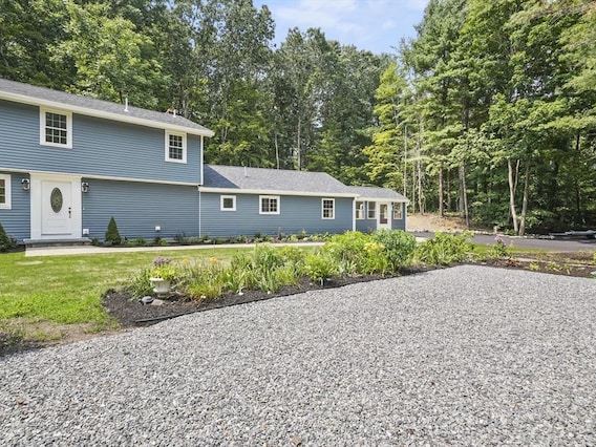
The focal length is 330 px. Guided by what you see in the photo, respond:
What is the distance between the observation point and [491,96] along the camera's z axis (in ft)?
75.9

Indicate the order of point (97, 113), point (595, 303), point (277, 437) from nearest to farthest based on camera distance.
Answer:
1. point (277, 437)
2. point (595, 303)
3. point (97, 113)

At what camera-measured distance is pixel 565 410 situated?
90.3 inches

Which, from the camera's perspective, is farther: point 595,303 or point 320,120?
point 320,120

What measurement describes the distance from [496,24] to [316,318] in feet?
74.7

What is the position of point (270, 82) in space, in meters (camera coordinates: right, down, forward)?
(-2.58, -13.17, 30.81)

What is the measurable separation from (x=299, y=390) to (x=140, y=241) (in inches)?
442

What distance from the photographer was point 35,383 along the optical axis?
8.63 ft

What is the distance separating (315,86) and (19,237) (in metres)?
26.6

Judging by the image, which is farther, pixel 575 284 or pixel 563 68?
pixel 563 68

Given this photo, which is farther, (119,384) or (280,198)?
(280,198)

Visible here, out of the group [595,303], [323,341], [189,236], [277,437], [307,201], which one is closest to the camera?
[277,437]

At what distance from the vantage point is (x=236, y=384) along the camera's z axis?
263cm

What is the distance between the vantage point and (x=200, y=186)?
14.4 m

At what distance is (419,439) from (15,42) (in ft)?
87.4

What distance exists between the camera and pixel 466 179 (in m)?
27.9

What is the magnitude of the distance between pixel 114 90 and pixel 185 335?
19706 mm

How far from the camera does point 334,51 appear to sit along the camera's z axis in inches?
1282

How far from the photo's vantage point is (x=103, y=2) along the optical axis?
22.2m

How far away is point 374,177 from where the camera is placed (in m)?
31.4

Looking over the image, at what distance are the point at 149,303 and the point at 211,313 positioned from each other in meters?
0.99

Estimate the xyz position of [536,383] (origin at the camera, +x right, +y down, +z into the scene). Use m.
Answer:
(1.96, 1.31, 2.68)

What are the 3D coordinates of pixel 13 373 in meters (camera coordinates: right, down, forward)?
(-2.39, 1.26, 2.79)
